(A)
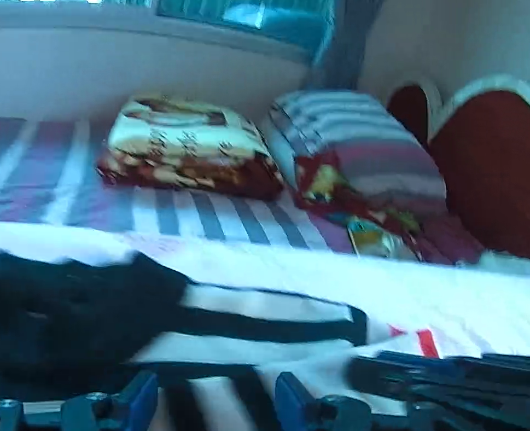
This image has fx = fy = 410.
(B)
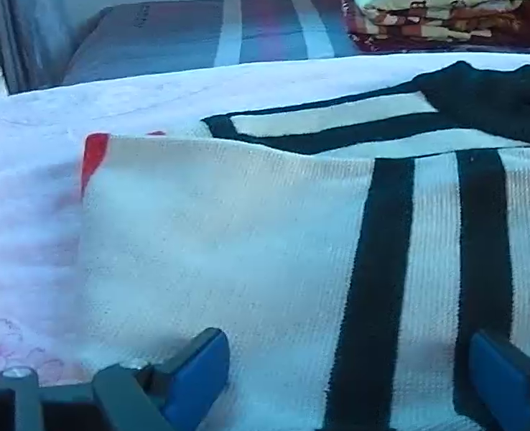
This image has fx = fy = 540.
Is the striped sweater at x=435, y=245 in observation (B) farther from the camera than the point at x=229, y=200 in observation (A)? no
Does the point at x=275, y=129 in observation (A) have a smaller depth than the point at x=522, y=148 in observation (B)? no
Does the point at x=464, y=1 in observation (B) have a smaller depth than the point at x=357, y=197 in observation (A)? yes
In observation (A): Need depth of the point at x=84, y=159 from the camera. approximately 3.7 ft
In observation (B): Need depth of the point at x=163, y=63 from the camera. approximately 3.9 ft
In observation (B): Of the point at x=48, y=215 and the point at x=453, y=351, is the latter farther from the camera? no
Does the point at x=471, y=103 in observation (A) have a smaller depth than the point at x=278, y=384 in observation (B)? no
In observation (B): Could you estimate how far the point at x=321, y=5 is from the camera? approximately 4.6 ft
